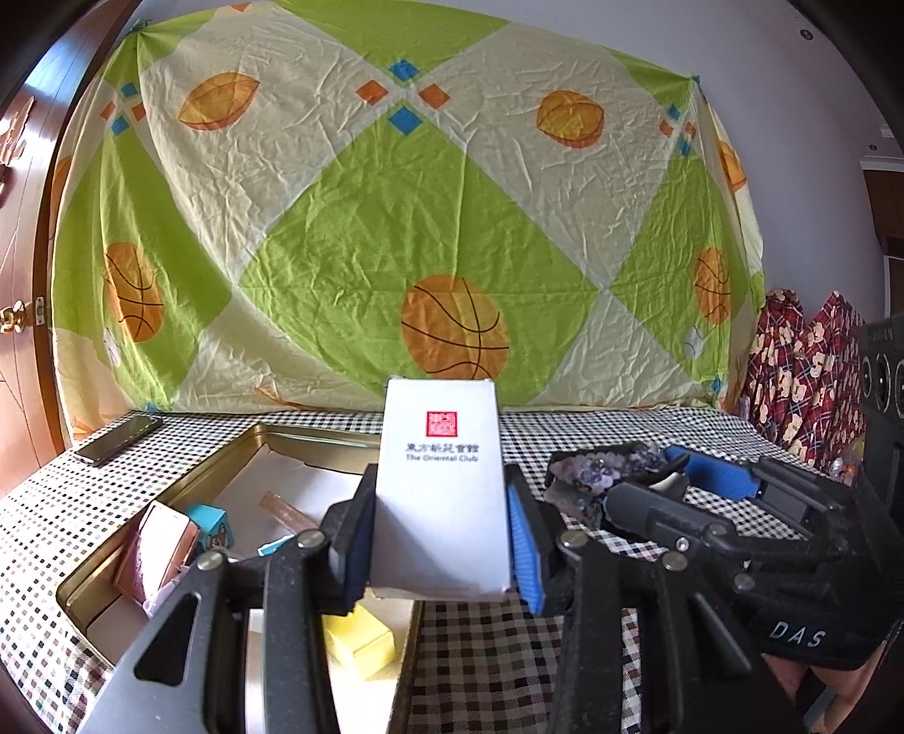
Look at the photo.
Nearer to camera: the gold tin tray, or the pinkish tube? It's the pinkish tube.
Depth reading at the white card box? About 10.0 centimetres from the camera.
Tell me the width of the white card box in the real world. 4.0 centimetres
